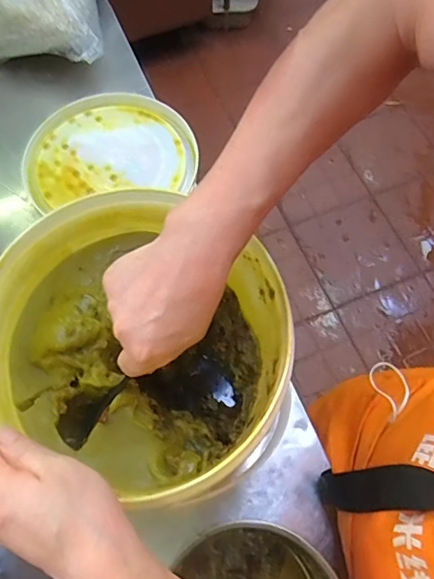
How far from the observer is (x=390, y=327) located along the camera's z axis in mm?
1482

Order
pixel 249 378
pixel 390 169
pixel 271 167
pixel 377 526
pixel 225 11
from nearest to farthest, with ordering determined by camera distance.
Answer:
pixel 271 167 → pixel 377 526 → pixel 249 378 → pixel 390 169 → pixel 225 11

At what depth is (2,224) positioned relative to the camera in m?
0.668

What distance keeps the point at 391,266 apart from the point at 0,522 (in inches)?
58.11

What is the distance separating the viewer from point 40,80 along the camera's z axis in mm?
797

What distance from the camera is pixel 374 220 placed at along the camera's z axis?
165.0 cm

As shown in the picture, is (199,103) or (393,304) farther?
(199,103)

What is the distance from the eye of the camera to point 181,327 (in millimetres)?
327

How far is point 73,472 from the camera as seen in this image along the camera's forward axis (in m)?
0.297

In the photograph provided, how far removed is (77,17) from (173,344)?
592 millimetres

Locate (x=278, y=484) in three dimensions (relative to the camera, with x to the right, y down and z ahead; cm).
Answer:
(6.4, 20.6, 52.9)

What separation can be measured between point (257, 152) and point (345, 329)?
123.7cm

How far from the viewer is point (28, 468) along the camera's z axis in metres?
0.300

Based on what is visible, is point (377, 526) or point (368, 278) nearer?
point (377, 526)

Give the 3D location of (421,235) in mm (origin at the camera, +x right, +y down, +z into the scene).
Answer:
(686, -186, 1646)

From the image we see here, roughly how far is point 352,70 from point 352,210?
1434mm

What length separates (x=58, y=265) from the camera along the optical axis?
444 mm

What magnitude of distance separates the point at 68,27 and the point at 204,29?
1466 millimetres

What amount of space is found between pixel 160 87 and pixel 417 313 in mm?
1236

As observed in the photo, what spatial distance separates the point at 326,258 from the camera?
1568 millimetres

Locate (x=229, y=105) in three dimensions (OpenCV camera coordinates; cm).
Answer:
(4.7, -70.6, 182.3)

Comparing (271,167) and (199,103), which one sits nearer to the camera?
(271,167)

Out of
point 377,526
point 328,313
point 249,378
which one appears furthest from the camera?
point 328,313
